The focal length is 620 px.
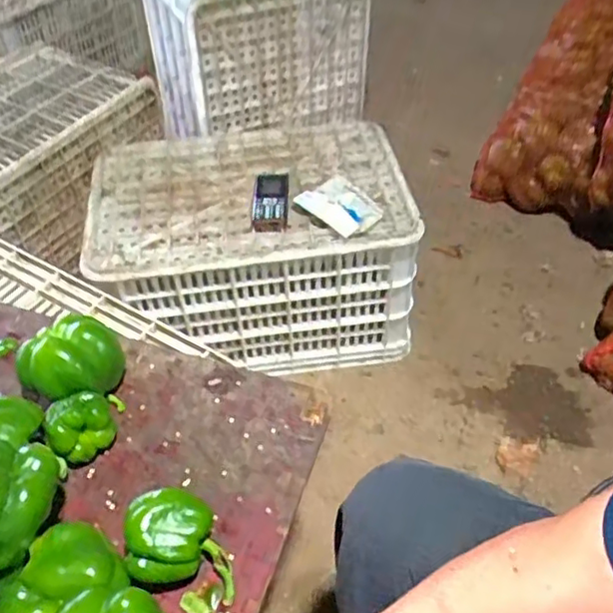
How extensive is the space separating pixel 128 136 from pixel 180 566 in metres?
0.883

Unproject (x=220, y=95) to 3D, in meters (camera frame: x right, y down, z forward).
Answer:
(-0.157, -0.383, 1.127)

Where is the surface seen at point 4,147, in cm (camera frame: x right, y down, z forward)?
(-49.0, -25.8, 100.7)

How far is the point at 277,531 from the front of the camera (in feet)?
1.780

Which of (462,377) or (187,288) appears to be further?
(462,377)

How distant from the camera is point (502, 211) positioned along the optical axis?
131.8 cm

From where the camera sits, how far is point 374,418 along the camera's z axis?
100.5 centimetres

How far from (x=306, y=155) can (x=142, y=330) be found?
1.581 ft

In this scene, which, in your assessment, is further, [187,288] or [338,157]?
[338,157]

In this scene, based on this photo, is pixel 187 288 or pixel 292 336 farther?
pixel 292 336

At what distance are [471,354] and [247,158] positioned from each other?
0.518 m

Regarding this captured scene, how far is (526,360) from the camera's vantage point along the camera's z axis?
1072 millimetres

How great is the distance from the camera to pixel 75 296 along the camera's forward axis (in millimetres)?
759

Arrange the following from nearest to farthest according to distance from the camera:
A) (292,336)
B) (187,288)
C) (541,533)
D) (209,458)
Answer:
(541,533)
(209,458)
(187,288)
(292,336)

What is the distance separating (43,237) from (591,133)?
98.5cm

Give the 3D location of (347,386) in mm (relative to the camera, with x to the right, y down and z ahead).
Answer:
(71, 137, 1059)

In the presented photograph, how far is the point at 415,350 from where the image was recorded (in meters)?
1.083

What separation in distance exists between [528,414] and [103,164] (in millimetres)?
829

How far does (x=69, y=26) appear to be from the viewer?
67.43 inches

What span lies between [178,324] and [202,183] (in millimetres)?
241

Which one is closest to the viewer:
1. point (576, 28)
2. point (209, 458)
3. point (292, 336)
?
point (209, 458)

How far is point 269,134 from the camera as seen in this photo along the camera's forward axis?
1124 millimetres

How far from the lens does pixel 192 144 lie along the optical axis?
3.577 ft
